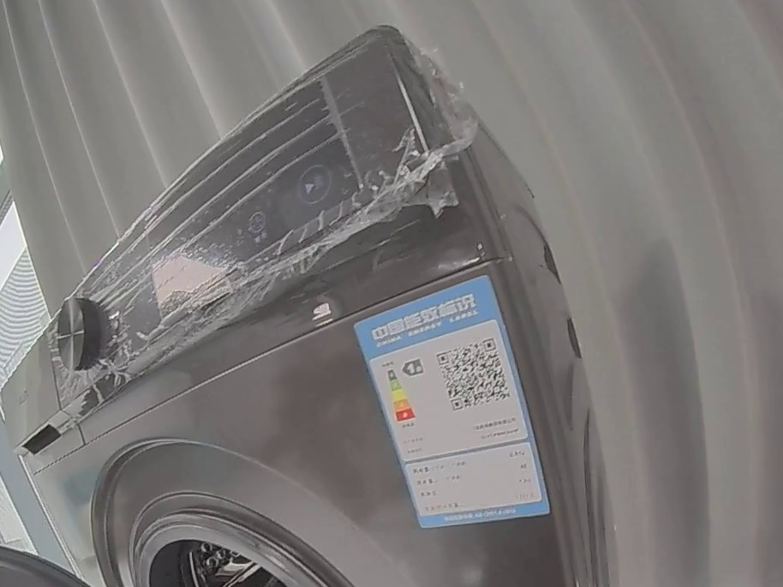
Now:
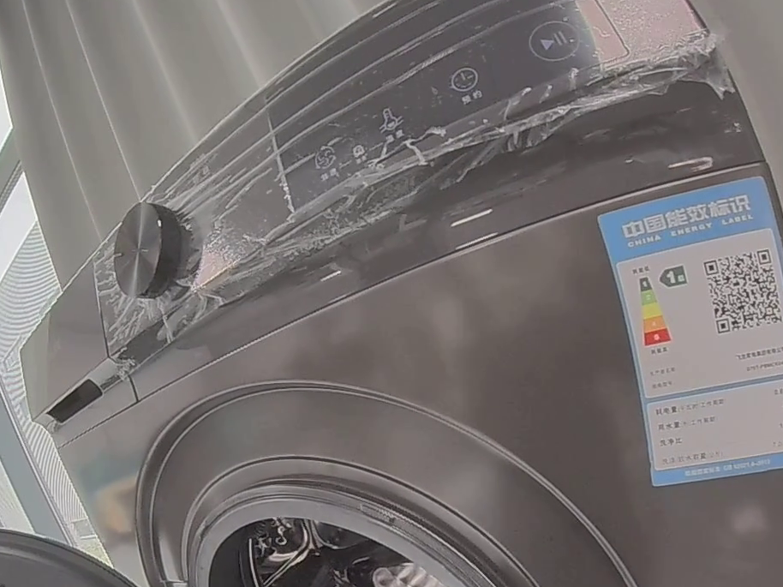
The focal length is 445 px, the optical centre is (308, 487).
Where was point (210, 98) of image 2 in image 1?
[178, 141]
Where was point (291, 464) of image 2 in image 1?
[191, 498]
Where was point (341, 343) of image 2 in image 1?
[206, 413]
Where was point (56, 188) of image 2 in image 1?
[42, 217]
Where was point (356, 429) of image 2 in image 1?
[226, 475]
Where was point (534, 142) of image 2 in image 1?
[306, 269]
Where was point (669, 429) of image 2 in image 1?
[425, 485]
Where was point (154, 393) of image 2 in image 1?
[96, 439]
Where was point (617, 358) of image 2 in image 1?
[381, 431]
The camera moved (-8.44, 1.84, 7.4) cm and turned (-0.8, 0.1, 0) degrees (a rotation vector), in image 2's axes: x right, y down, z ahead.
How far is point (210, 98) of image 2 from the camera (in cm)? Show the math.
In image 1: (178, 141)
Lens distortion: too large to triangulate
Depth ≈ 69.0 cm
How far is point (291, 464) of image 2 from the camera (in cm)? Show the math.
In image 1: (191, 498)
Lens distortion: small
With the camera's turn undone = (191, 498) rotated by (0.8, -0.1, 0) degrees = (190, 492)
Parallax in x = 190 - 291 = -101 px
Pixels from centre = 190 - 308 = -118 px
Depth = (focal length * move right - pixels from centre * move ahead) / parallax = (445 * (-8.44) - (-118) * 7.4) / (-101) = (-3755.8 - (-873.2)) / (-101) = -2882.6 / (-101) = 28.5 cm
